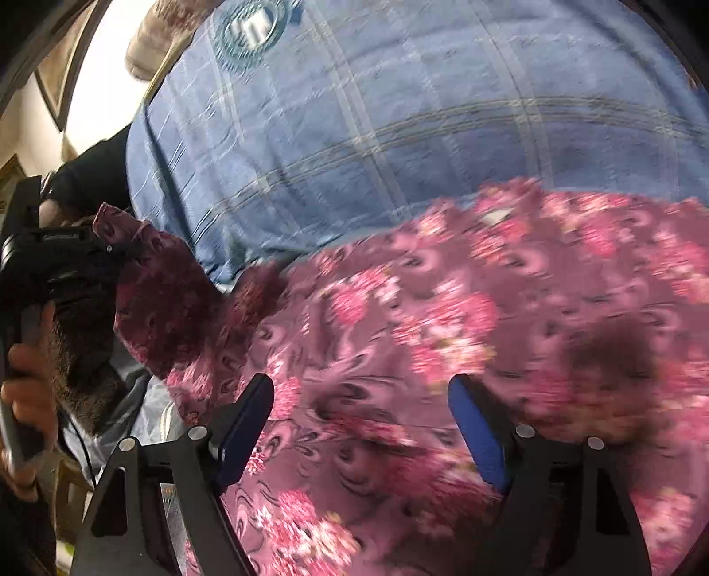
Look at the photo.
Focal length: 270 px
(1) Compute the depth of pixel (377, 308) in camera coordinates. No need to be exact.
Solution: ~0.18 m.
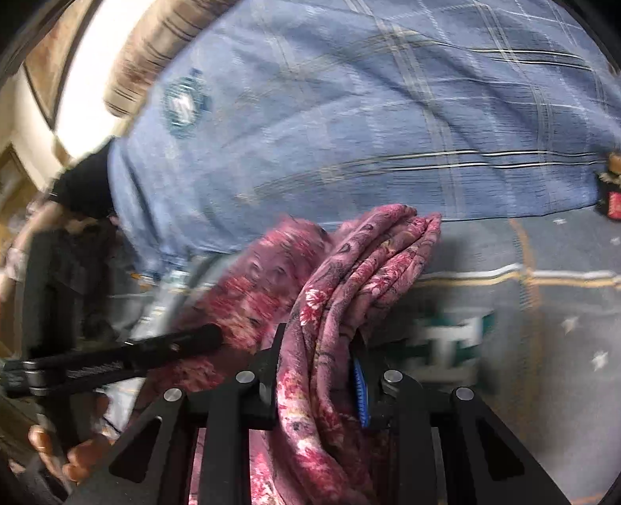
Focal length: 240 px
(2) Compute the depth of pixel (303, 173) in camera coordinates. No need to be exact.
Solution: ~0.32 m.
